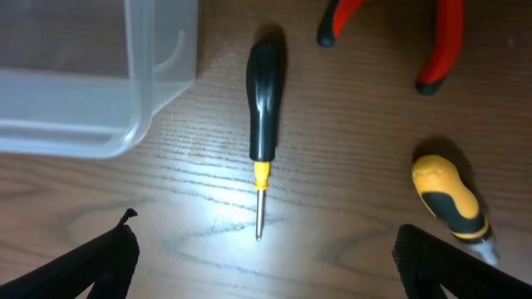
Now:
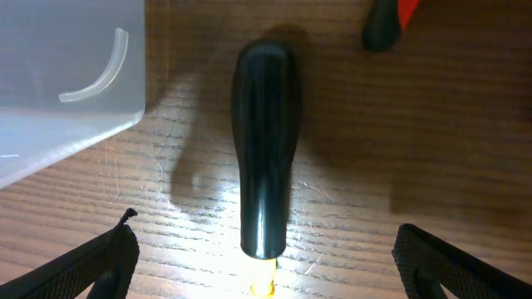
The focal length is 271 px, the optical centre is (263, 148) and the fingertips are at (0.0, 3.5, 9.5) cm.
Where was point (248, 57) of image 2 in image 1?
[256, 51]
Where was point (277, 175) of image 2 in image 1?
[271, 115]
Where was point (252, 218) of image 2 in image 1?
[256, 135]
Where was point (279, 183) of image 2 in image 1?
[272, 119]
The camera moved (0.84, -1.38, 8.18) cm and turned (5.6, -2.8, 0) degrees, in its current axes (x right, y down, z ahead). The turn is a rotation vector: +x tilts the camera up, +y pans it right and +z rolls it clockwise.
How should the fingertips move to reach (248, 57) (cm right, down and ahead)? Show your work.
Match in image 1: (256, 51)
Lens distortion: small
With the camera's turn undone = (256, 51) rotated by (-5.6, 2.8, 0) degrees = (269, 80)
Shift in y = 80 - 57 = 23 px
Pixels from centre = 80 - 148 = -68 px
Depth = (focal length × move down - pixels from centre × move ahead) / shift = (271 × (-1.38) - (-68) × 8.18) / 23 = (-373.98 - (-556.24)) / 23 = 182.26 / 23 = 7.9 cm
Right of the camera = (x - centre x) × depth / focal length = (248 - 263) × 7.9 / 271 = -0.4 cm
Down from the camera = (y - centre y) × depth / focal length = (57 - 148) × 7.9 / 271 = -2.7 cm
From the fingertips = (right, down, depth) - fingertips = (-0.4, -2.7, 7.9) - (0.0, 3.5, 9.5) = (-0.4, -6.2, -1.6) cm
Between the fingers? no
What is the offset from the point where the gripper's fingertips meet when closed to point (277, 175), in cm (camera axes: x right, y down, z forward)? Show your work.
Match in image 1: (271, 115)
Lens distortion: small
With the camera's turn undone = (271, 115) rotated by (-5.6, 2.8, 0) degrees = (284, 142)
Shift in y = 142 - 175 = -33 px
Pixels from centre = 142 - 148 = -6 px
Depth = (focal length × move down - pixels from centre × move ahead) / shift = (271 × (-1.38) - (-6) × 8.18) / (-33) = (-373.98 - (-49.08)) / (-33) = -324.9 / (-33) = 9.8 cm
Right of the camera = (x - centre x) × depth / focal length = (277 - 263) × 9.8 / 271 = 0.5 cm
Down from the camera = (y - centre y) × depth / focal length = (175 - 148) × 9.8 / 271 = 1.0 cm
From the fingertips = (right, down, depth) - fingertips = (0.5, 1.0, 9.8) - (0.0, 3.5, 9.5) = (0.5, -2.5, 0.3) cm
Between the fingers? no
